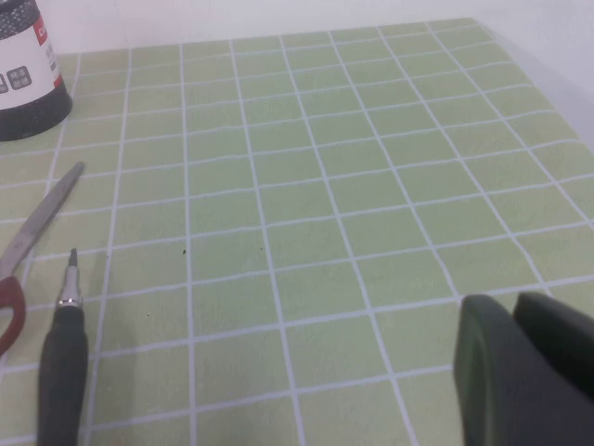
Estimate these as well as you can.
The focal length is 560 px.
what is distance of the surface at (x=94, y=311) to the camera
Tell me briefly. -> The distance from the camera to the surface at (x=94, y=311) is 12.7 in.
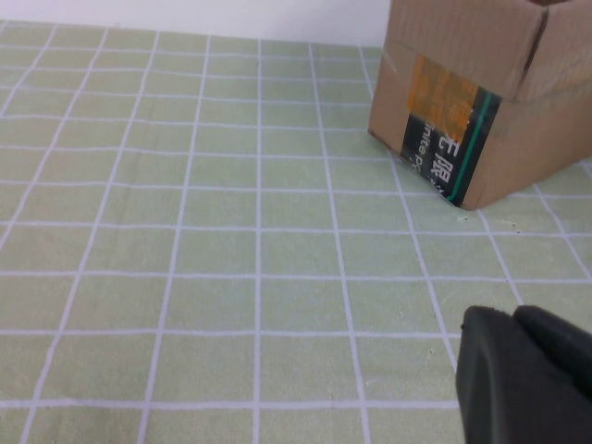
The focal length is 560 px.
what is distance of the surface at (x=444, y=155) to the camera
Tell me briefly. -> The distance from the camera to the surface at (x=444, y=155) is 15.5 in.
